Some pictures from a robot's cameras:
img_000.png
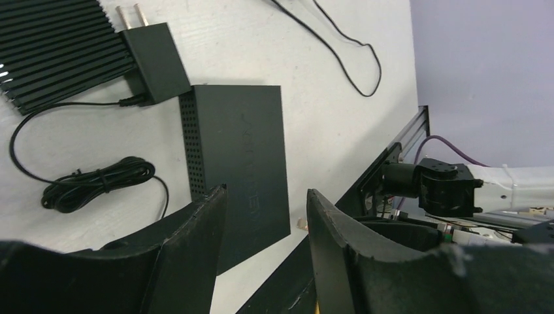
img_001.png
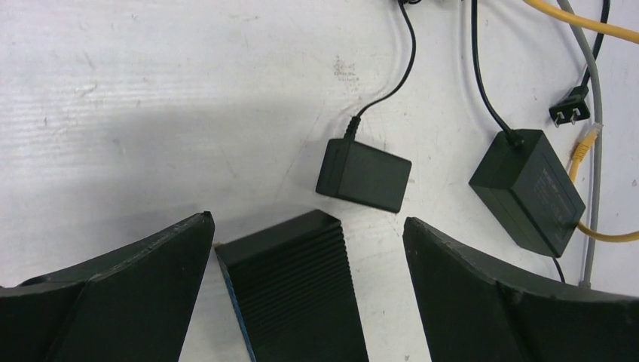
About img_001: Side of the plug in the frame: right.
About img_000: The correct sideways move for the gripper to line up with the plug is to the left.
